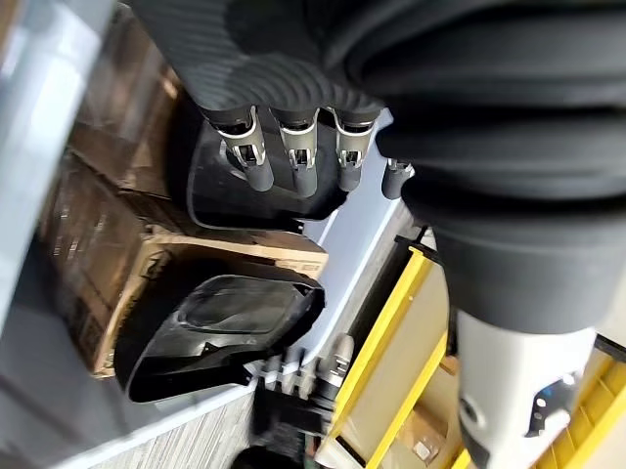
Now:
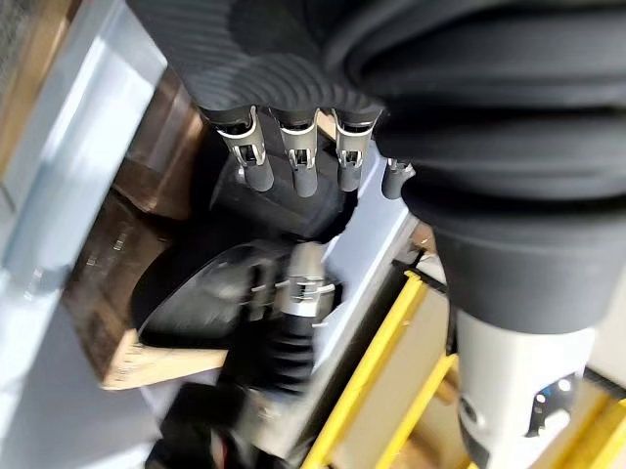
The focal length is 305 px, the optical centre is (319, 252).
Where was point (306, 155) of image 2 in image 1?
on the gripper
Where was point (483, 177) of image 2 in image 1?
on the gripper
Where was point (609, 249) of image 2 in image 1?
on the gripper
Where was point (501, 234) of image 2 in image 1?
on the gripper
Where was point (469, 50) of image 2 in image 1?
on the gripper
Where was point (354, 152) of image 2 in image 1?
on the gripper
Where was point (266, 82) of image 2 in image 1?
on the gripper
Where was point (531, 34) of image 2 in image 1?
on the gripper
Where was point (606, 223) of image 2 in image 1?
on the gripper
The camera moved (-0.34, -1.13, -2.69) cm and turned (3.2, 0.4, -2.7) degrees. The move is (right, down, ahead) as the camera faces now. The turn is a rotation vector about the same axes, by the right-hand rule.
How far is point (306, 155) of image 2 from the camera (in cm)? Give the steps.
In image 1: it moves with the camera, so can't triangulate
Estimated depth: about 15.9 cm
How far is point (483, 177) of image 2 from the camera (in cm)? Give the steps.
In image 1: it moves with the camera, so can't triangulate
Estimated depth: about 5.2 cm
